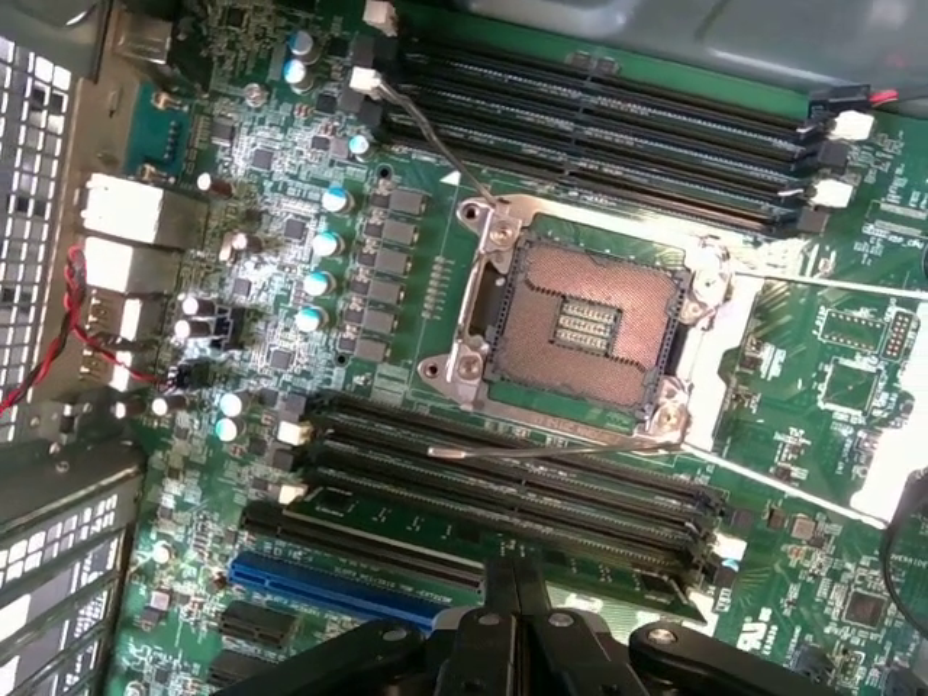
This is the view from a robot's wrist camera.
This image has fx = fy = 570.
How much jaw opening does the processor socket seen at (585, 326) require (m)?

It's about 0.059 metres across.

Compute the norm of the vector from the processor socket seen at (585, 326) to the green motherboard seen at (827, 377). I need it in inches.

Around 3.3 inches, point to point.

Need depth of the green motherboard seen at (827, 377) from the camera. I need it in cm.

The green motherboard seen at (827, 377) sits about 19.3 centimetres away.

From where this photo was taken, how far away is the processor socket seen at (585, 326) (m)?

0.197 metres, roughly.

